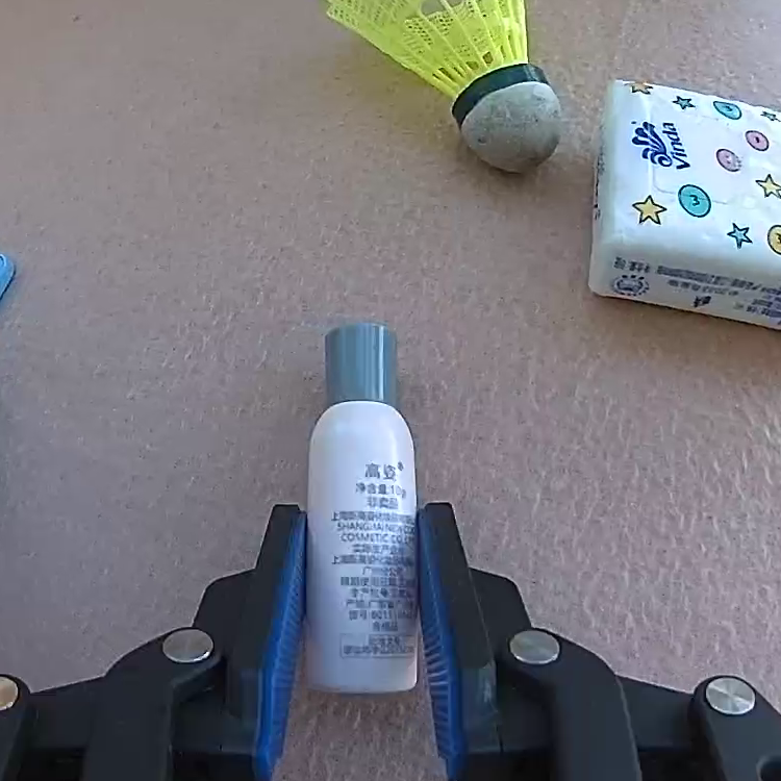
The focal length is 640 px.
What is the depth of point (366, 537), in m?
0.11
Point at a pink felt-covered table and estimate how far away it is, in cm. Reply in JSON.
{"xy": [149, 136], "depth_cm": 19.2}
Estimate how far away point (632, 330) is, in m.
0.14
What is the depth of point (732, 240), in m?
0.12
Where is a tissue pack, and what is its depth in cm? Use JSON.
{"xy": [742, 209], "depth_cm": 11.8}
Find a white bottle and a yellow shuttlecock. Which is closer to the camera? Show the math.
White bottle: at (362, 553), depth ≈ 10.9 cm
Yellow shuttlecock: at (446, 1), depth ≈ 14.7 cm
Comparison: 10.9 < 14.7
Closer to the camera: white bottle
